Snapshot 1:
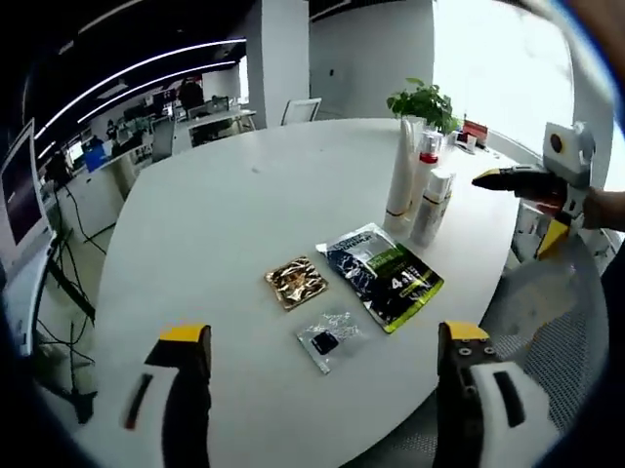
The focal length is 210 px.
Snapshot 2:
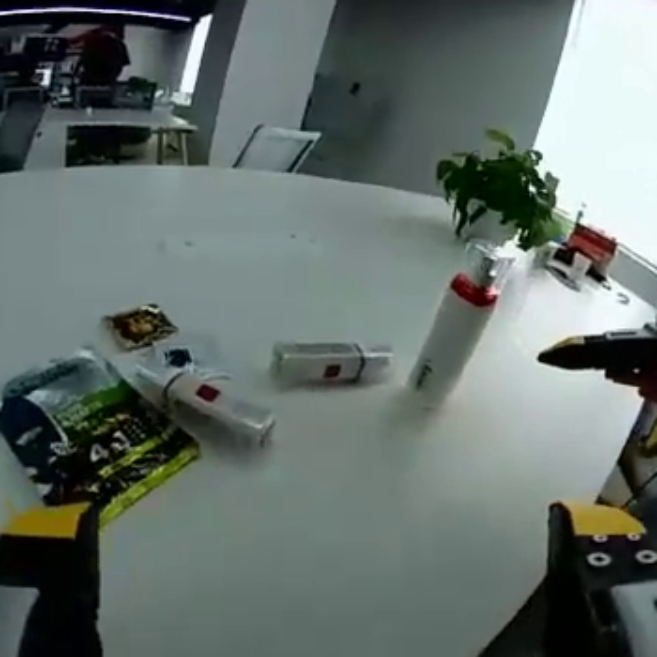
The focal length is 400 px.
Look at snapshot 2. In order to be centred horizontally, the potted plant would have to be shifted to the left.
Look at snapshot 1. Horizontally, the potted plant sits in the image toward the right.
